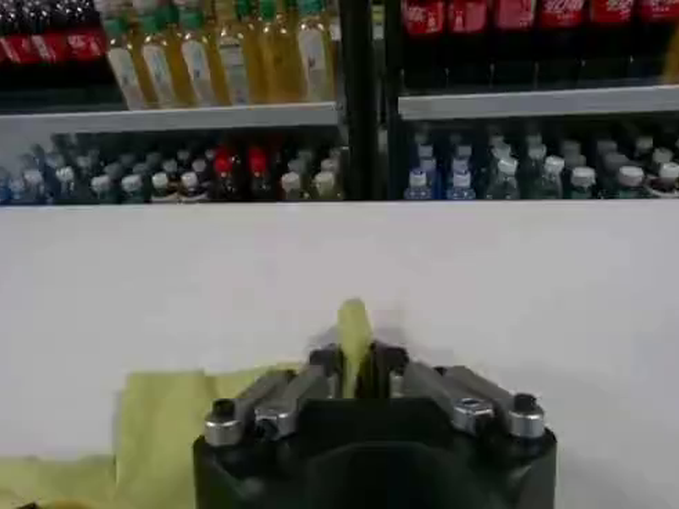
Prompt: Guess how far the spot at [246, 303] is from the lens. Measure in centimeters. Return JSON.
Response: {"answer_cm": 26.8}

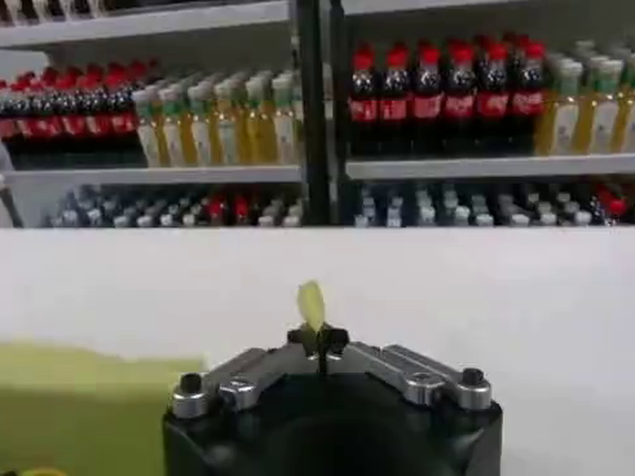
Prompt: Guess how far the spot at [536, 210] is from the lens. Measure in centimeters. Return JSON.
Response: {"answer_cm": 109.2}

